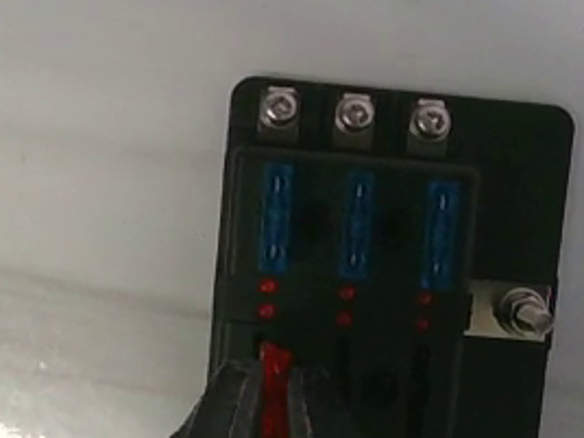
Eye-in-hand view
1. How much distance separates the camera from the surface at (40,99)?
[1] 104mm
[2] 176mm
[2]
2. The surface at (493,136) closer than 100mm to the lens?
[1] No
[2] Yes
[1]
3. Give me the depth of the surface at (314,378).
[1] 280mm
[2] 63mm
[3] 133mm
[3]
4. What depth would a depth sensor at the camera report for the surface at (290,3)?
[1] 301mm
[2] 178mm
[2]
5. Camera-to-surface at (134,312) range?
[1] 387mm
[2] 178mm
[2]
